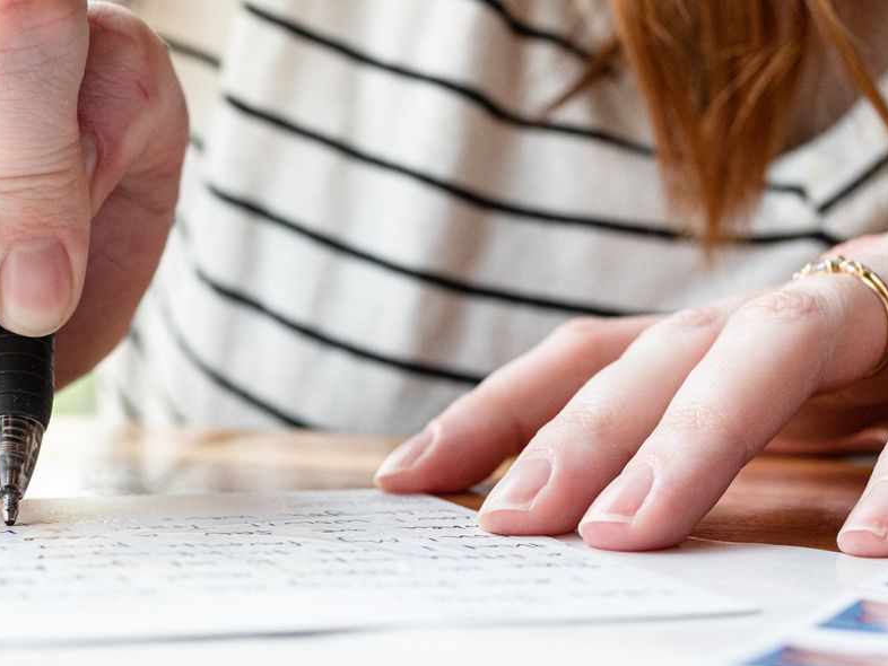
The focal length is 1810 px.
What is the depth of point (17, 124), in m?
0.268
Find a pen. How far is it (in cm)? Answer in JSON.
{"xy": [14, 409], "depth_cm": 27.7}
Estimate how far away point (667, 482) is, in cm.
26.6
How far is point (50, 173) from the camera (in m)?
0.273
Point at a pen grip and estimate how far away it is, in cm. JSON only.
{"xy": [15, 375], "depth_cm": 28.0}
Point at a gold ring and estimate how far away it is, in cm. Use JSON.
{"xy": [876, 289], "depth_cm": 31.7}
